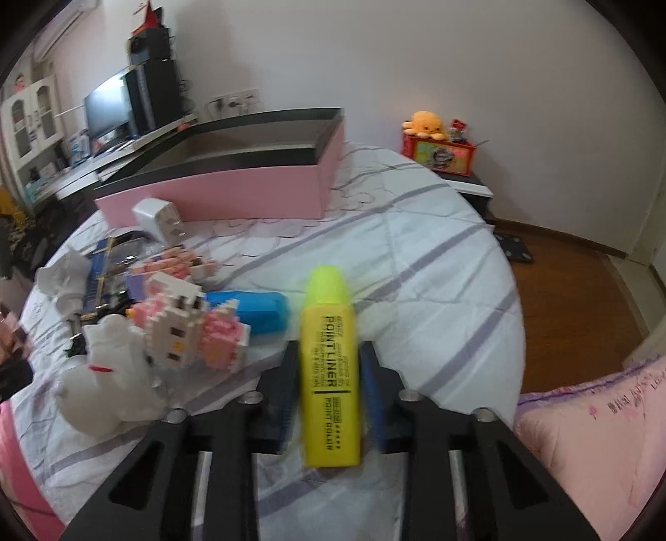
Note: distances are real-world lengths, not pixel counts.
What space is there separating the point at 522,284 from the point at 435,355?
1.352 metres

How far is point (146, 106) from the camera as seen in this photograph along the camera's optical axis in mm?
720

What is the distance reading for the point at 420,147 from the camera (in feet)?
3.130

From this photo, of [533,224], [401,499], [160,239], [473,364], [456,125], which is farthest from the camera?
[533,224]

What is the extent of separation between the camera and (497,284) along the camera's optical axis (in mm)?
145

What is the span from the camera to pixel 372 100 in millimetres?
983

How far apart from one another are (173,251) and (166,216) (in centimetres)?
6.5

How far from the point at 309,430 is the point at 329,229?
140mm

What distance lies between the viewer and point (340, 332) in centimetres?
11.2

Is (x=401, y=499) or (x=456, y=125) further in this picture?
(x=456, y=125)

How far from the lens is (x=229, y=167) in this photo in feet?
0.573

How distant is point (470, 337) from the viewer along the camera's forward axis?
0.391 ft

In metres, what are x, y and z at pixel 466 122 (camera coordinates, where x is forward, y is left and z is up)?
(0.975, -0.709, 0.832)

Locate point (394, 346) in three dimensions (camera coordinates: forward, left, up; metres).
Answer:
(0.120, -0.032, -0.030)

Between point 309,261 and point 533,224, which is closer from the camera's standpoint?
point 309,261

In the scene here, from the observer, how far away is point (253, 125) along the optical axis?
34.3 cm

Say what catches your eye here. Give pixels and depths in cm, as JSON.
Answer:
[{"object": "yellow plastic highlighter", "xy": [328, 366], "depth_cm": 10.3}, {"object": "open pink cardboard box", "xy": [233, 189], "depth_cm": 18.8}]

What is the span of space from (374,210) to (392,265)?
0.067 meters
